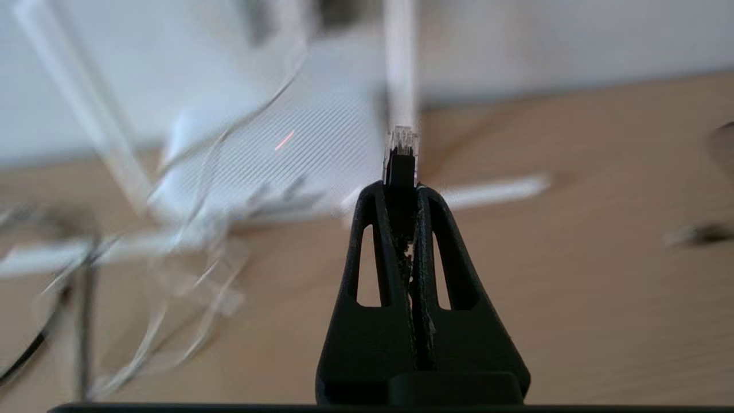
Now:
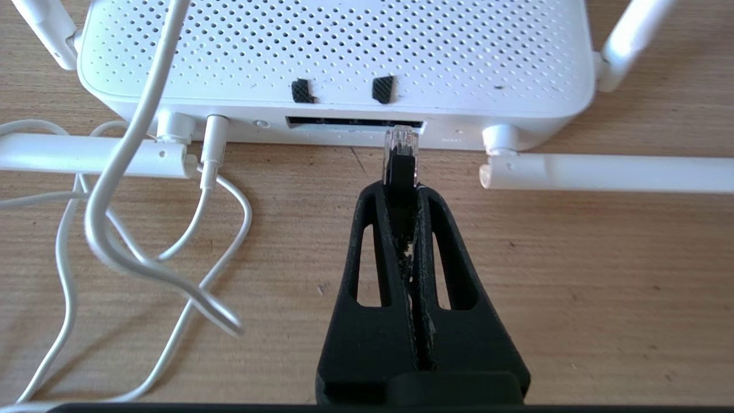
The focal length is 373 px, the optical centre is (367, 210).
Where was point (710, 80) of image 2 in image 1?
[487, 165]
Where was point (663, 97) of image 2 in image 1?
[464, 177]
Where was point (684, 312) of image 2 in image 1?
[484, 280]
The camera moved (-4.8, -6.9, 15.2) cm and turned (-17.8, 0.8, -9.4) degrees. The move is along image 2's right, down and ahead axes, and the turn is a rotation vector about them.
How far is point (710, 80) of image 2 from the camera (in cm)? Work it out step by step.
Same point in image 1: (487, 165)
Lens distortion: small
Without the rotation = (487, 165) rotated by (17.8, -0.8, 9.4) degrees = (507, 62)
Parallax in x = 507 - 710 = -203 px
Pixels from centre = 507 - 367 = 140 px
Depth = (focal length * move right - pixels from centre * move ahead) / parallax = (373 * (-4.8) - 140 * 15.2) / (-203) = (-1790.4 - 2128) / (-203) = -3918.4 / (-203) = 19.3 cm
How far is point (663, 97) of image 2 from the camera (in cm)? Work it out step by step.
Same point in image 1: (464, 177)
Lens distortion: small
Without the rotation = (464, 177) rotated by (17.8, -0.8, 9.4) degrees = (480, 72)
Parallax in x = 480 - 663 = -183 px
Pixels from centre = 480 - 367 = 113 px
Depth = (focal length * move right - pixels from centre * move ahead) / parallax = (373 * (-4.8) - 113 * 15.2) / (-183) = (-1790.4 - 1717.6) / (-183) = -3508 / (-183) = 19.2 cm
